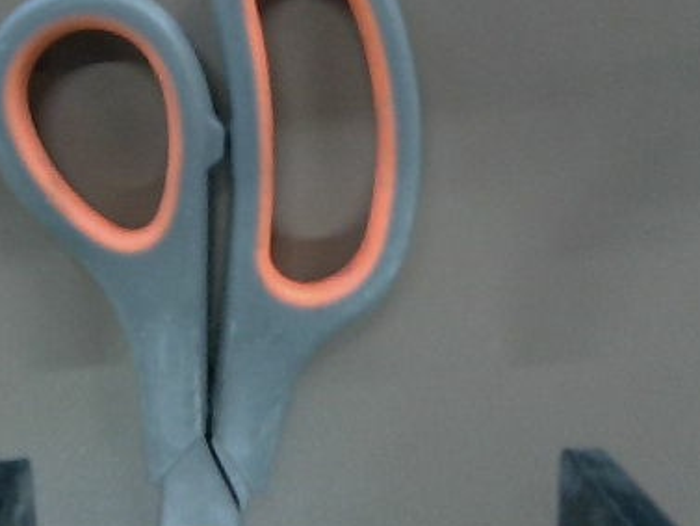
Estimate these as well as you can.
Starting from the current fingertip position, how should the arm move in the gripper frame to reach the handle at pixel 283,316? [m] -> 0.002 m left, 0.030 m up, 0.001 m forward.
